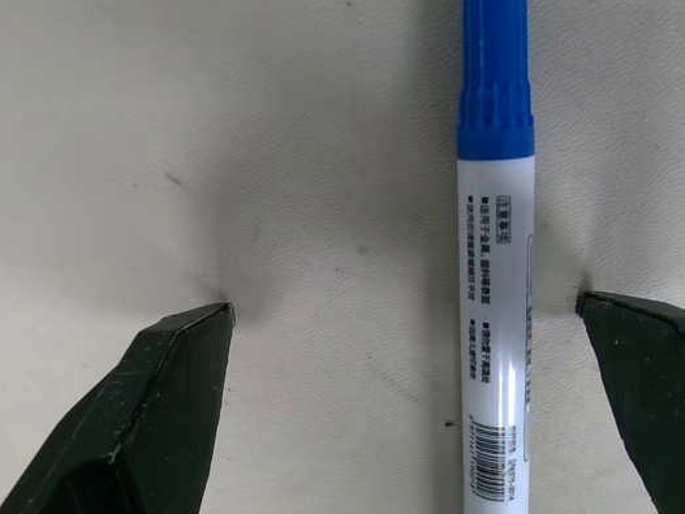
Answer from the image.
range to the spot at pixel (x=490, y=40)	0.083 metres
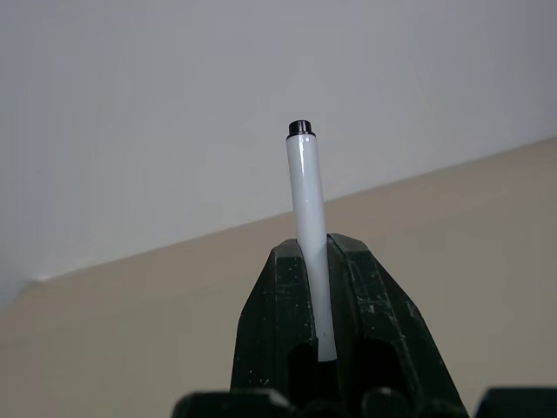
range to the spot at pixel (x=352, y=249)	0.081 metres
